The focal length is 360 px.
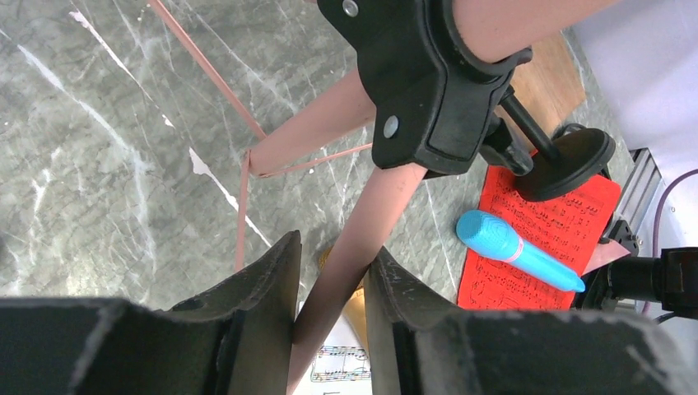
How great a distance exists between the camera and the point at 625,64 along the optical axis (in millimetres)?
601

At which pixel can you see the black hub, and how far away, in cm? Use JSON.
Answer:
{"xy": [429, 91], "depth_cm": 10.5}

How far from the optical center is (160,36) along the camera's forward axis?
0.259 metres

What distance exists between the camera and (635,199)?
623mm

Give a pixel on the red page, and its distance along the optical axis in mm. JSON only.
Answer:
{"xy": [503, 281], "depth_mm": 421}

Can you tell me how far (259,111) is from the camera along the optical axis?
29.2 cm

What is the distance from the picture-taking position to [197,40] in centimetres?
27.2

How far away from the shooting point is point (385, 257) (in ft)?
0.378

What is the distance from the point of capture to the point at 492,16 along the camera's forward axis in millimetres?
93

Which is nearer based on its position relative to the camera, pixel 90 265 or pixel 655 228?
pixel 90 265

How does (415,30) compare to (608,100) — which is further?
(608,100)

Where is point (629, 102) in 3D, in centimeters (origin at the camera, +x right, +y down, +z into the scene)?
(50.8, -17.6, 63.4)

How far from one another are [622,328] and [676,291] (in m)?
0.578

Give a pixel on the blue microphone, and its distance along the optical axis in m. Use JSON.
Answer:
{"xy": [514, 248], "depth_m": 0.375}

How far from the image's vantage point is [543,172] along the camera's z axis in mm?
404

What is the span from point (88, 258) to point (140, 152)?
0.252ft

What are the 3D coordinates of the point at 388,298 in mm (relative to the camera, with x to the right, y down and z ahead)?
(9, 23, 82)

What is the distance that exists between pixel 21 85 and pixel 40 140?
35mm

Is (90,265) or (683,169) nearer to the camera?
(90,265)

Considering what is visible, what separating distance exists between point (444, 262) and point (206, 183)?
0.250m
